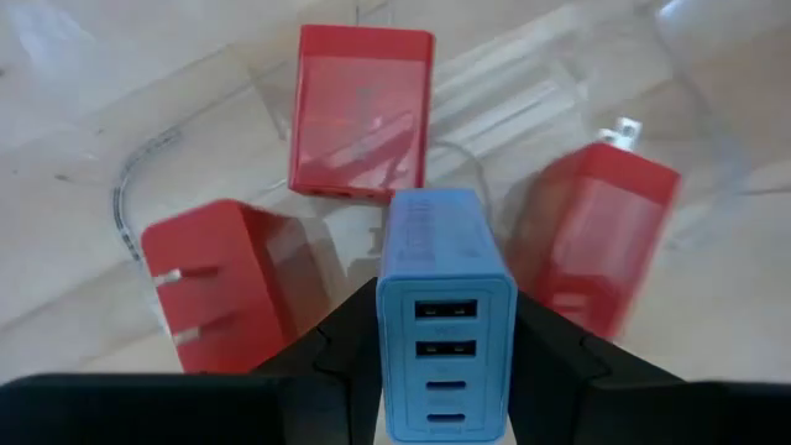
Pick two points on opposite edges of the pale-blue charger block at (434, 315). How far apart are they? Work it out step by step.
True span ~ 2.6 cm
Opposite edges: (377, 315), (514, 315)
Apparent span = 514 - 377 = 137 px
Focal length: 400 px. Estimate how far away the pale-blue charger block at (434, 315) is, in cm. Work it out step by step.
Distance from the camera = focal length * true span / apparent span = 400 * 2.6 / 137 = 7.6 cm
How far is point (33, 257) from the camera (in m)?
0.16
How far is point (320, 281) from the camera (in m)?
0.16
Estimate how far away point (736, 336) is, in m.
0.16
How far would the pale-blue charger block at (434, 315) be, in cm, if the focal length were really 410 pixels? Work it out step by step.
Distance from the camera = focal length * true span / apparent span = 410 * 2.6 / 137 = 7.8 cm
